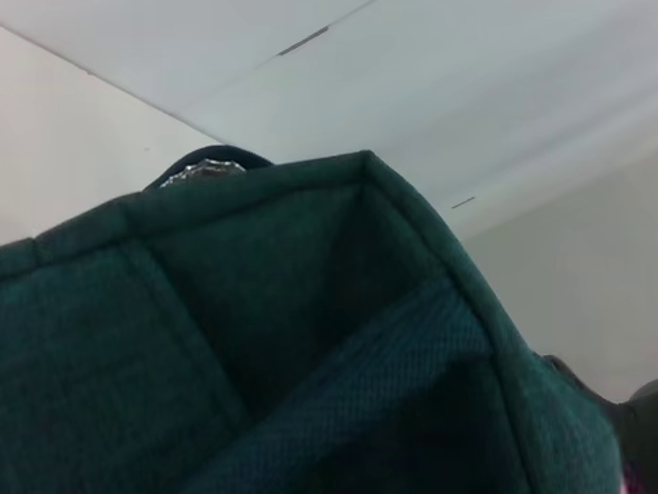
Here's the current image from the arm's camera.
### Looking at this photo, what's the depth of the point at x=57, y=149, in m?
About 0.455m.

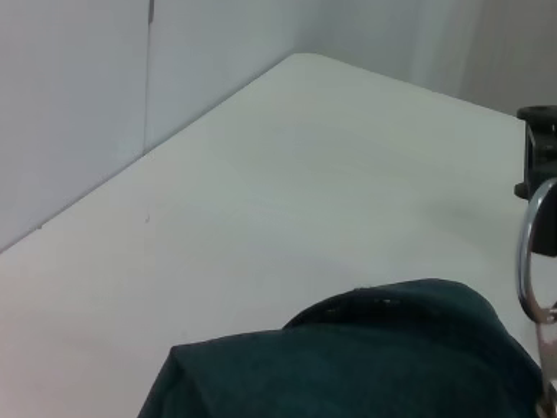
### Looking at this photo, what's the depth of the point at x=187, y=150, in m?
About 0.629m.

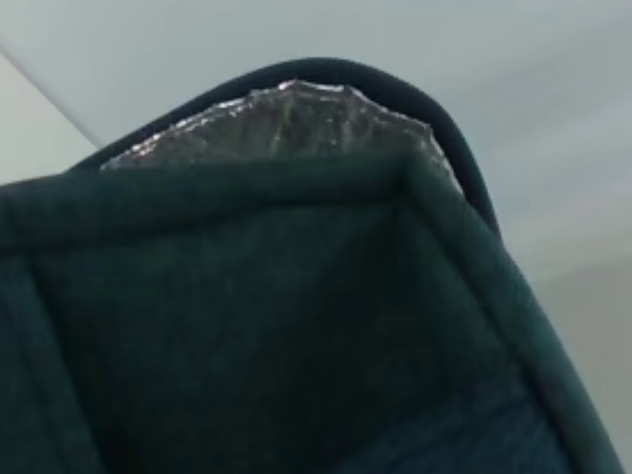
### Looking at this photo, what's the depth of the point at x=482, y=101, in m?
About 0.903m.

